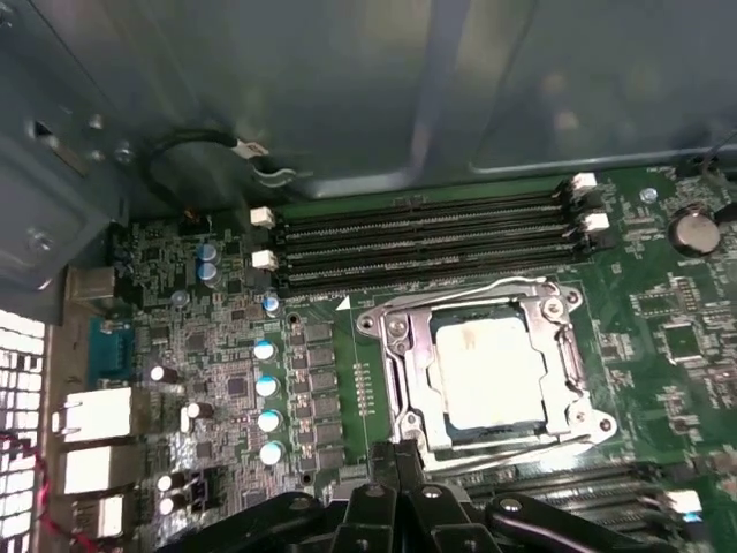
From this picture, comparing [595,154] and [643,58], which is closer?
[643,58]

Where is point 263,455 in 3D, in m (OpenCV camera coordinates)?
(-0.041, 0.068, 0.180)

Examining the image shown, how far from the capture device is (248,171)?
0.639ft

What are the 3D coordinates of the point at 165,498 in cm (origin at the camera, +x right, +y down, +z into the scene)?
(-7.7, 8.3, 17.3)

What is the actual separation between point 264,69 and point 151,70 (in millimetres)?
34

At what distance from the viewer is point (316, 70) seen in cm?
14.8

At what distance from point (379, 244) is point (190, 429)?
11.5 centimetres

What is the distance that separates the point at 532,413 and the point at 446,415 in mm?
35

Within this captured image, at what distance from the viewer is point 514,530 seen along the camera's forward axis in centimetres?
10.1

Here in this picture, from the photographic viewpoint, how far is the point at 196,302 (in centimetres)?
20.6

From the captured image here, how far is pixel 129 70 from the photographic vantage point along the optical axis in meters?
0.135

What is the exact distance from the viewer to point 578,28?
0.462 ft

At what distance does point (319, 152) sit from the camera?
19.3 cm

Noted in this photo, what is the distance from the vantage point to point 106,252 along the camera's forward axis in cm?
20.8

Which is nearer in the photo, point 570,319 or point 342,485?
point 342,485

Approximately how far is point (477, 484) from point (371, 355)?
0.068 metres

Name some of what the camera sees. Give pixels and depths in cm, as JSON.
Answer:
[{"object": "cpu", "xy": [484, 366], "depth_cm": 19.2}, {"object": "open motherboard socket", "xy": [397, 345], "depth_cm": 19.8}]

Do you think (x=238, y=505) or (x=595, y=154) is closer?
(x=238, y=505)
